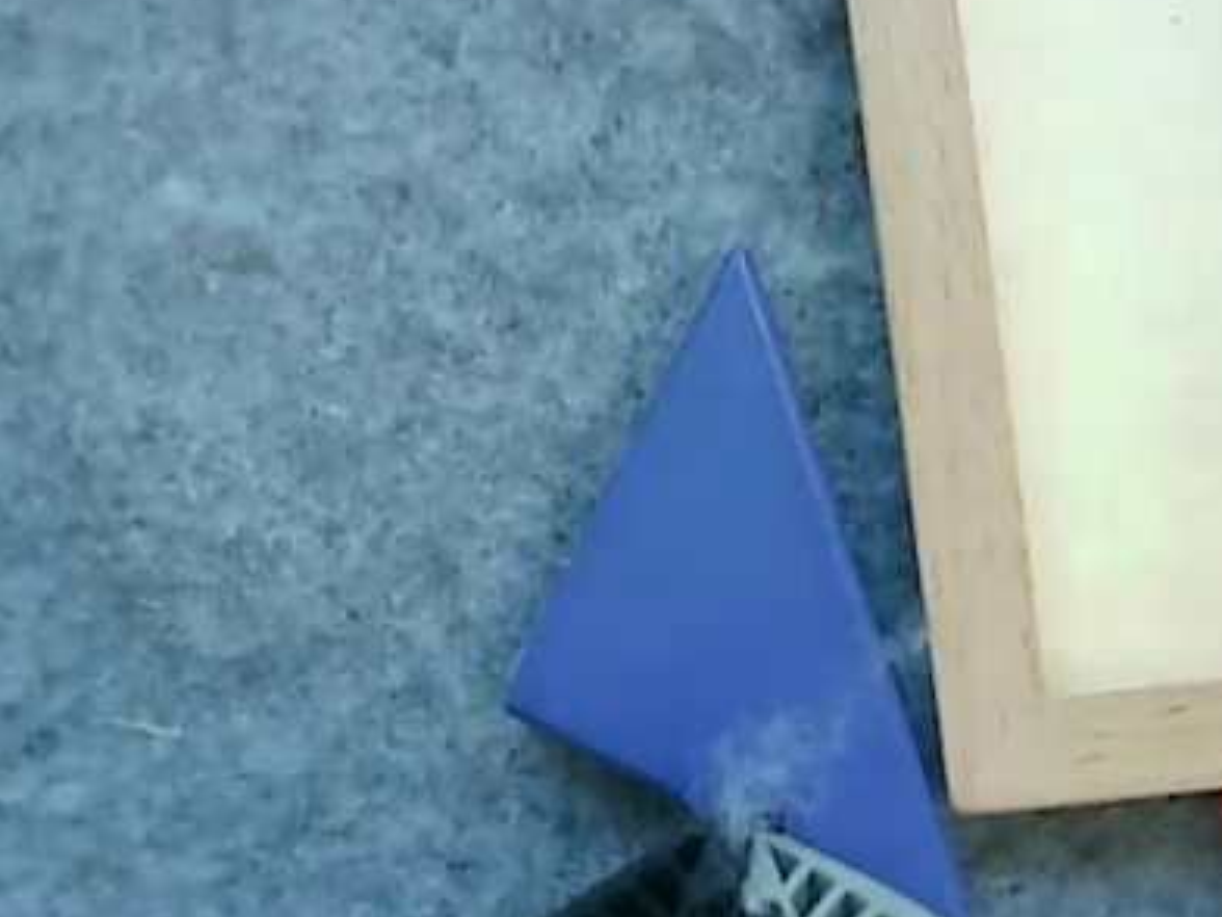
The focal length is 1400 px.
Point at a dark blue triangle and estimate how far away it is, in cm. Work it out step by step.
Location: (724, 631)
Edge pixels: (509, 699), (857, 580)
Apparent size = √((857 - 509)² + (699 - 580)²) = 368 px
Real size ≈ 3.2 cm
Distance from the camera = focal length × real size / apparent size = 1400 × 3.2 / 368 = 12.2 cm
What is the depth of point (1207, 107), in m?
0.128
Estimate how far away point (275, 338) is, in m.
0.135
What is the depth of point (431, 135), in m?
0.135
